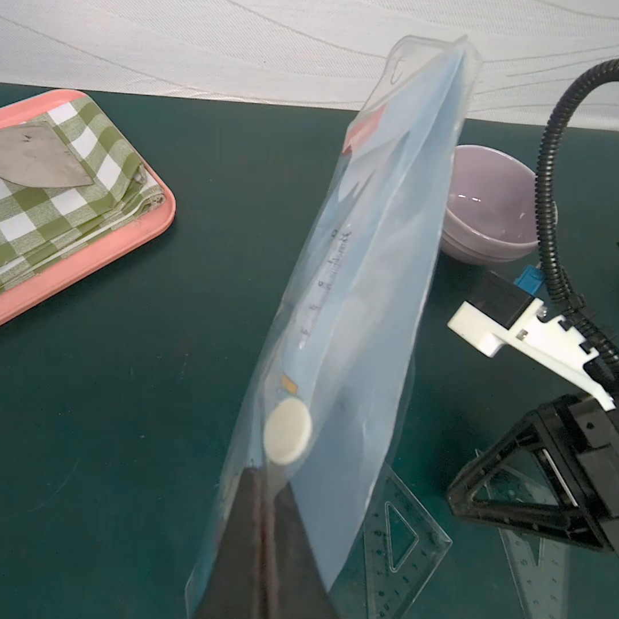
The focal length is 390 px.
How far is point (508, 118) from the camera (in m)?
0.52
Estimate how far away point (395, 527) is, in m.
0.25
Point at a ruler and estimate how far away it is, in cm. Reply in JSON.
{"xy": [409, 544], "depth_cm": 25.0}
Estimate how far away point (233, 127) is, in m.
0.44
